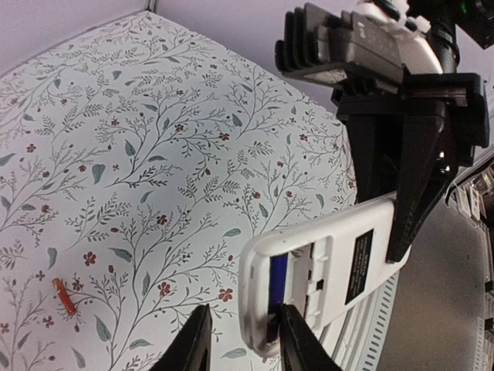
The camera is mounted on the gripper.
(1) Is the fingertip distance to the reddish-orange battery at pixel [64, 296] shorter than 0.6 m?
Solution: Yes
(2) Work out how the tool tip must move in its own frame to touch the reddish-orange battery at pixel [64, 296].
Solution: 0.199 m to the left, 0.123 m down, 0.089 m forward
